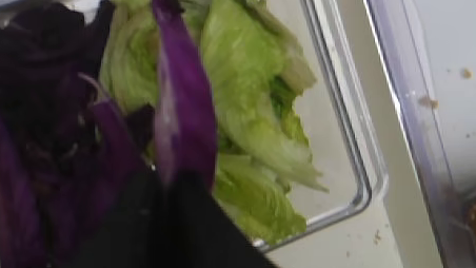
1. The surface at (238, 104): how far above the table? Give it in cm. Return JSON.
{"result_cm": 3.4}
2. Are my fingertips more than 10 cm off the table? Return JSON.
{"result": true}
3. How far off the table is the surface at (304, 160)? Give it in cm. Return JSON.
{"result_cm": 3.8}
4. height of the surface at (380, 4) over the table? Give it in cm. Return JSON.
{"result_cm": 0.0}
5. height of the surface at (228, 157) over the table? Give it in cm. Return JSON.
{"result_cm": 2.9}
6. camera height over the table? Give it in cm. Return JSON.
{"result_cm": 24.1}
